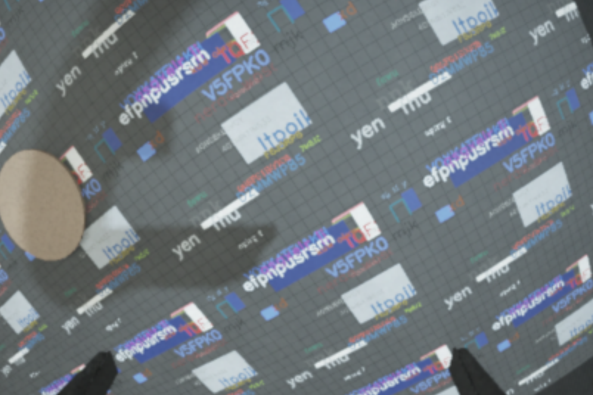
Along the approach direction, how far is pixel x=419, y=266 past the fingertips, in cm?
17.9 cm
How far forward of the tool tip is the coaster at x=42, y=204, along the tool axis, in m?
0.176 m
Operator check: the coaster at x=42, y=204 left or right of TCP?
left
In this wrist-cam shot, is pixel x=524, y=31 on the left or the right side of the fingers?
right
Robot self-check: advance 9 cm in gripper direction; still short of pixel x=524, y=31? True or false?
true
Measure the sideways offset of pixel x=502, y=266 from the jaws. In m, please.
right by 0.178 m
